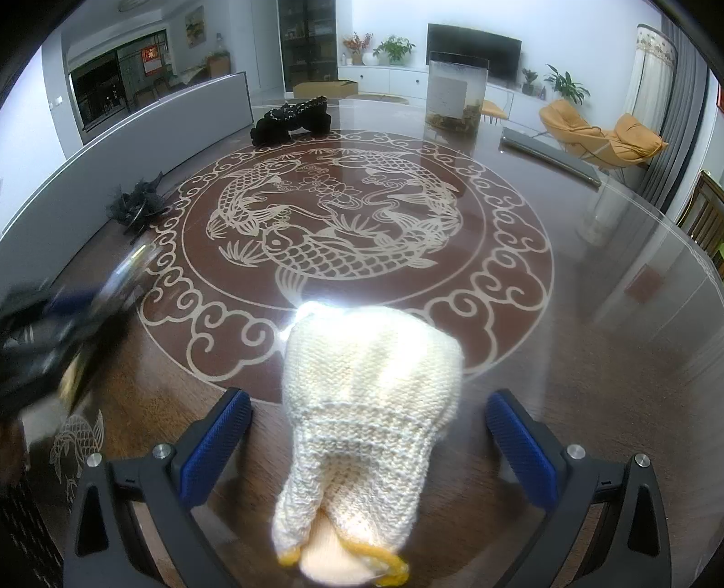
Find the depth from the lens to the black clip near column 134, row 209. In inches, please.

8.0 in

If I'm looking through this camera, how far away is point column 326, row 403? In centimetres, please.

8.2 cm

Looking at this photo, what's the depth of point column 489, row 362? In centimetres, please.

12.8 cm

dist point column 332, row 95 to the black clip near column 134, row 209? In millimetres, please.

2813 mm

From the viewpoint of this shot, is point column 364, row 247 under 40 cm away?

yep

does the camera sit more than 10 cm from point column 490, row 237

yep

